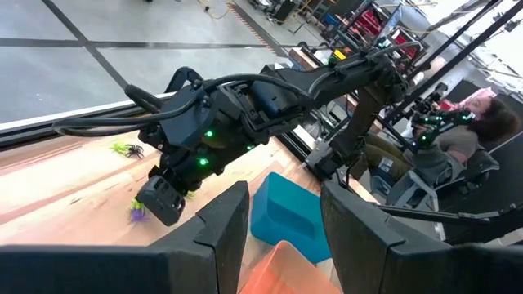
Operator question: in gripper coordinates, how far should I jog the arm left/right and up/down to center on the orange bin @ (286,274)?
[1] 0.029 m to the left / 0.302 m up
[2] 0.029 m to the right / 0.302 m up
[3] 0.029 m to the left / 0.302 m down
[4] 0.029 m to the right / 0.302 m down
[4] 0.029 m to the right / 0.302 m down
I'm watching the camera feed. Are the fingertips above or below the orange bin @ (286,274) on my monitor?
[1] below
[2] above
[2] above
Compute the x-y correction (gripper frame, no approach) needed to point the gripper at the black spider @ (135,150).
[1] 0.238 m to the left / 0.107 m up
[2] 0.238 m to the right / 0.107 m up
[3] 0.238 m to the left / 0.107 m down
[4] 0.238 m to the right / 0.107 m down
[3] 0.238 m to the left / 0.107 m down
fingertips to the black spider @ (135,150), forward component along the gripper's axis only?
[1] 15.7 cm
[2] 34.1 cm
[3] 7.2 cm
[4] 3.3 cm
[2] 34.1 cm
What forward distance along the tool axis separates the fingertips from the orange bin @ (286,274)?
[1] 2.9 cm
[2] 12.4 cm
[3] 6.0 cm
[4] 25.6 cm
[4] 25.6 cm
